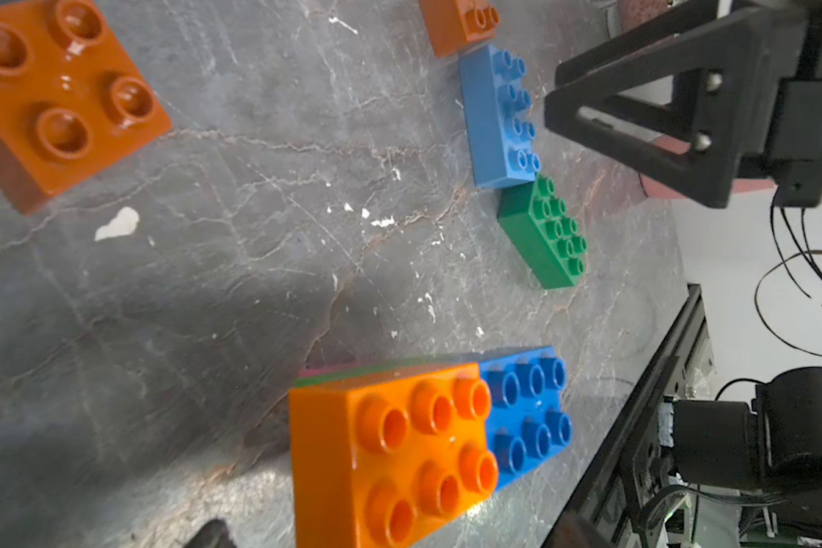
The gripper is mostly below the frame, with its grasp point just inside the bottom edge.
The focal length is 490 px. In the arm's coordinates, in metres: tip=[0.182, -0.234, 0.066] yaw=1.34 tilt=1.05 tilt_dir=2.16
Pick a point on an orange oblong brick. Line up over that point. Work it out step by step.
Orange oblong brick: at (392, 465)
Spot straight below the gripper: (392, 534)
Error right in the picture ≈ 0.001 m
Error up in the picture ≈ 0.012 m
Picture right, in the arm's axes = (cos(yaw), sin(yaw)) = (cos(1.34), sin(1.34)) = (0.229, 0.973)
Picture up, in the arm's axes = (-sin(yaw), cos(yaw)) = (-0.973, 0.229)
Move = error right × picture right + error up × picture up = 0.001 × (0.229, 0.973) + 0.012 × (-0.973, 0.229) = (-0.011, 0.004) m
New position = tip + move = (0.182, -0.234) + (-0.011, 0.004) = (0.171, -0.230) m
Distance to move = √((-0.011)² + 0.004²) = 0.012 m
Lined up before moving (within 0.02 m)? 0.012 < 0.02, so yes
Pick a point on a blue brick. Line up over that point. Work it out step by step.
Blue brick: at (530, 414)
Spot straight below the gripper: (392, 534)
Error right in the picture ≈ 0.065 m
Error up in the picture ≈ 0.016 m
Picture right, in the arm's axes = (cos(yaw), sin(yaw)) = (cos(1.34), sin(1.34)) = (0.229, 0.973)
Picture up, in the arm's axes = (-sin(yaw), cos(yaw)) = (-0.973, 0.229)
Move = error right × picture right + error up × picture up = 0.065 × (0.229, 0.973) + 0.016 × (-0.973, 0.229) = (-0.001, 0.067) m
New position = tip + move = (0.182, -0.234) + (-0.001, 0.067) = (0.181, -0.167) m
Distance to move = √((-0.001)² + 0.067²) = 0.067 m
Lined up before moving (within 0.02 m)? 0.067 ≥ 0.02, so no
